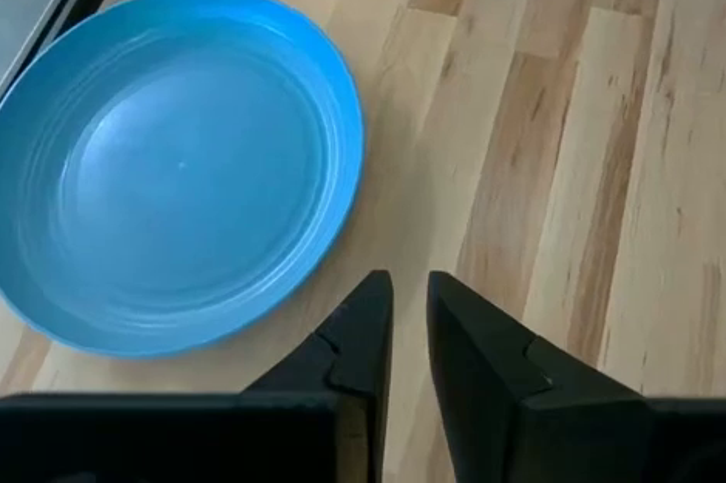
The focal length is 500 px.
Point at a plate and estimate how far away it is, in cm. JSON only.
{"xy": [167, 176], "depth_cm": 32.9}
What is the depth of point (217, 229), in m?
0.32
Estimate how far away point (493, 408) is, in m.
0.07
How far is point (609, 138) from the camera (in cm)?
31.5
